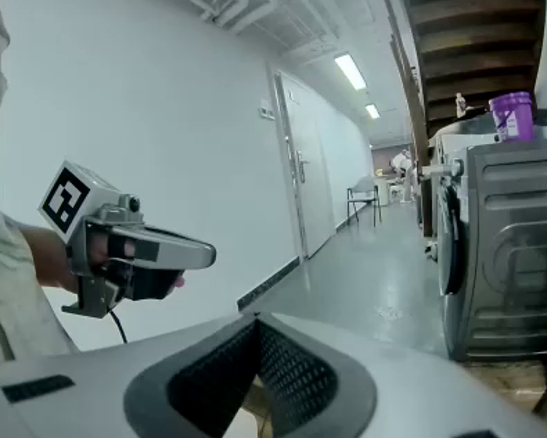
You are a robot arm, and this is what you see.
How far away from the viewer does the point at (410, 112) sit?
2.15m
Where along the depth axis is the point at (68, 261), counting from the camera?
0.15m
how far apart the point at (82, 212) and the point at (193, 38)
1.86m
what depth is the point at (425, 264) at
1.66m
